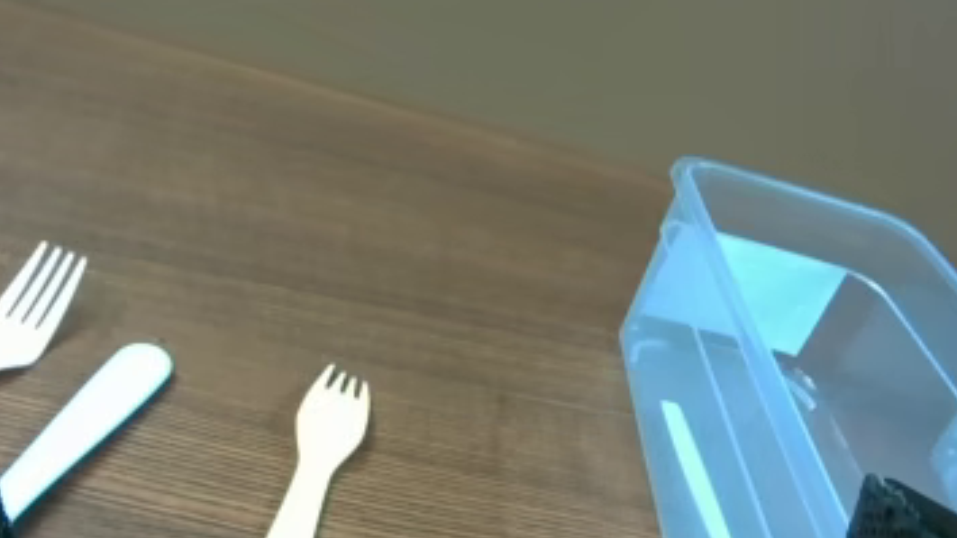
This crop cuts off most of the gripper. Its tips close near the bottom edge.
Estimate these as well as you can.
Operator question: is the white fork located at x=6, y=341 on the right of the gripper? Answer: No
Distance the end effector must still advance to draw even with the white fork located at x=6, y=341? Report lengths in centimetres. Use a full sentence. Answer: The approach-axis offset between the TCP and the white fork located at x=6, y=341 is 20.3 cm.
